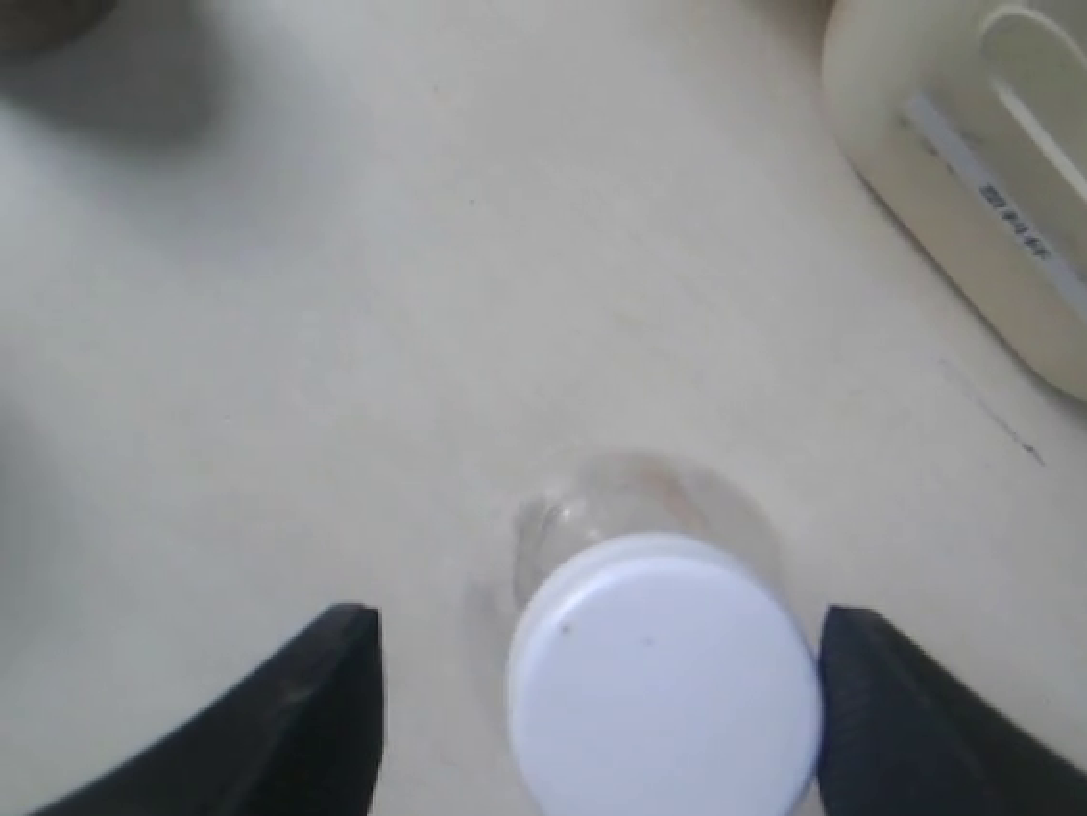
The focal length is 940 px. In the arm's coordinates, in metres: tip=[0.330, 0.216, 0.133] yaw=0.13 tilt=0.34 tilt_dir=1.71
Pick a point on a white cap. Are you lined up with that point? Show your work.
White cap: pixel (665, 726)
Going straight down, the gripper lands at: (605, 672)
Offset right in the image ~ 0.007 m
Offset up in the image ~ -0.005 m
Image right, in the arm's axes = (cos(yaw), sin(yaw)) = (cos(0.13), sin(0.13)) = (0.992, 0.130)
Image up, in the arm's axes = (-sin(yaw), cos(yaw)) = (-0.130, 0.992)
Move = offset right * image right + offset up * image up = 0.007 * (0.992, 0.130) + (-0.005) * (-0.130, 0.992) = (0.008, -0.004) m
Goal = tip + move = (0.330, 0.216) + (0.008, -0.004) = (0.338, 0.212) m
Length of the move = sqrt(0.008**2 + (-0.004)**2) = 0.009 m
Lined up (within 0.02 m)? 0.009 < 0.02, so yes
